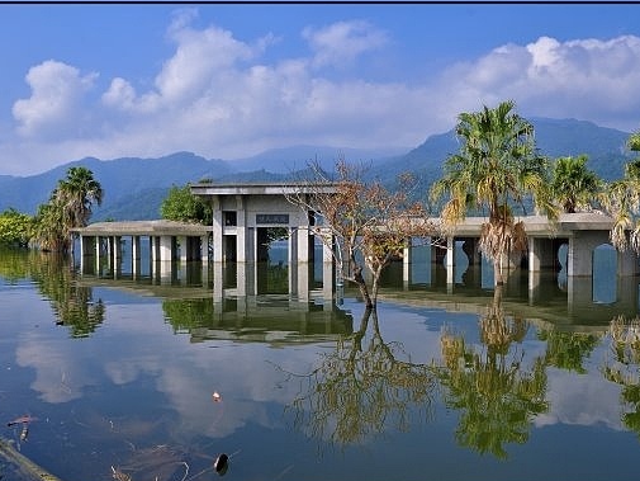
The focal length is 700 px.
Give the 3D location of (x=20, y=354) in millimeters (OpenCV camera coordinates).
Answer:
(-5392, 2056, 12517)

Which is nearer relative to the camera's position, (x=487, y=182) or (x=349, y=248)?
(x=349, y=248)

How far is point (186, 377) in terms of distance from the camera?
34.7 feet

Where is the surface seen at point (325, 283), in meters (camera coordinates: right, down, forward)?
(0.20, 1.72, 27.68)

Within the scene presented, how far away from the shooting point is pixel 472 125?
74.2ft

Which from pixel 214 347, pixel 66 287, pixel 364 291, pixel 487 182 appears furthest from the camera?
pixel 66 287

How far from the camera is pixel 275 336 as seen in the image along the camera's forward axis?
14.3 m

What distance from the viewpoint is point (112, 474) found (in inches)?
263

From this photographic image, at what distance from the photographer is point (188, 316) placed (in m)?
17.5

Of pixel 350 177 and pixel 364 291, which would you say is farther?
pixel 350 177

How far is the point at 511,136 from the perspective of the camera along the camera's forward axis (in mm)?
22208

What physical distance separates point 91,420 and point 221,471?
2486mm

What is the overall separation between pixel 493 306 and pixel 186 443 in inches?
535

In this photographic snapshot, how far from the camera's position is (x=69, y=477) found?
659cm

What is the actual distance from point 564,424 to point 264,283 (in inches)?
806

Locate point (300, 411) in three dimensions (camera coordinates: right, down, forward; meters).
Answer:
(-0.24, 2.13, 8.66)

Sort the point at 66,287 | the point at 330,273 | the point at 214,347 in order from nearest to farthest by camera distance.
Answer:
1. the point at 214,347
2. the point at 66,287
3. the point at 330,273

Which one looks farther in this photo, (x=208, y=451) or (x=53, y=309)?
(x=53, y=309)

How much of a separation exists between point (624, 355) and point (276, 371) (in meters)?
6.04

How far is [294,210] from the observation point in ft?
127

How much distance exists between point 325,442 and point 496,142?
1660 centimetres

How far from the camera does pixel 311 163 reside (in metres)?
26.8

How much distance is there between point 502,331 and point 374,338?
287 cm
